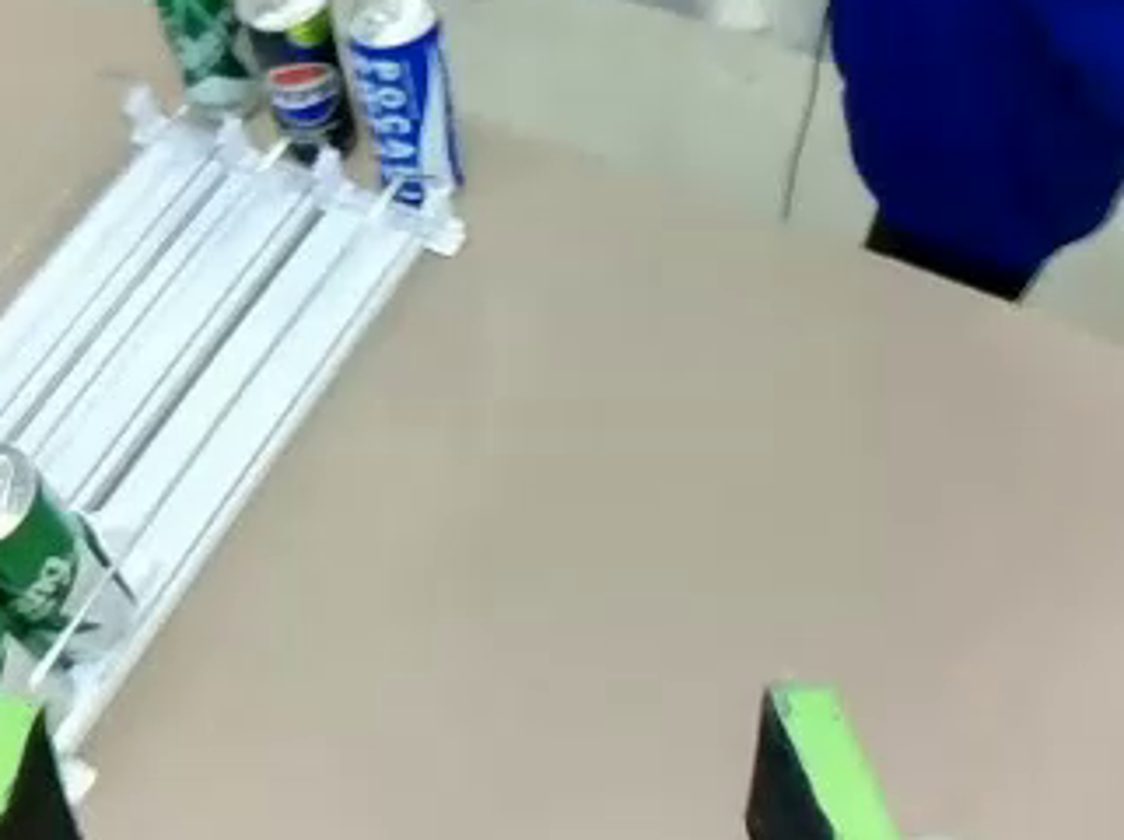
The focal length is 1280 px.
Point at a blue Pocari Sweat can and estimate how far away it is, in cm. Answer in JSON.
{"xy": [393, 33], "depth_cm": 66.1}
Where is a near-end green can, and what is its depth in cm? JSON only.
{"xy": [36, 558], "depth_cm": 52.5}
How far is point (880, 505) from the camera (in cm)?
60.6
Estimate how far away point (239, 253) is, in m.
0.749
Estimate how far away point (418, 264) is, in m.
0.733
